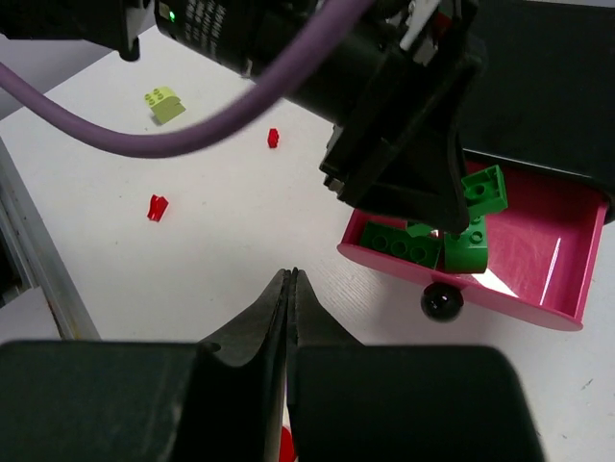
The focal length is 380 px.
<question>How long is the green brick at (385, 240) in reality?</question>
<answer>6.2 cm.</answer>
<question>I'd like to know the distance between the green brick at (385, 240) and the yellow-green lego at (163, 101).</question>
<answer>45.9 cm.</answer>
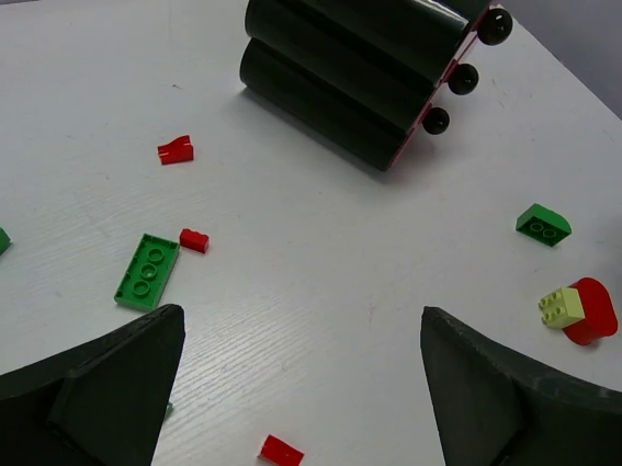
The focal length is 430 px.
<question>How long is the green lego at (544, 225) in reality?</question>
<answer>5.2 cm.</answer>
<question>I'd like to know the distance between the green brick at (146, 276) and the small red lego at (281, 454).</question>
<answer>17.8 cm.</answer>
